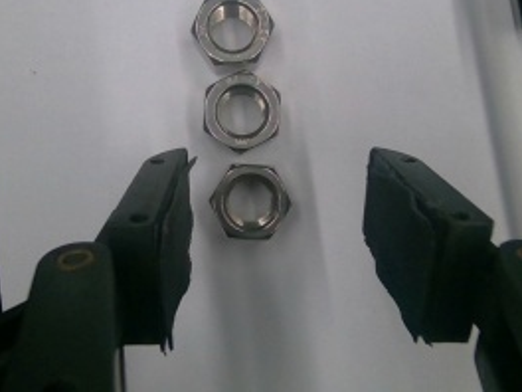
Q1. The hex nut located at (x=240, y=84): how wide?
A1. about 2 centimetres

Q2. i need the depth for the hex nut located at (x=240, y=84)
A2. about 12 centimetres

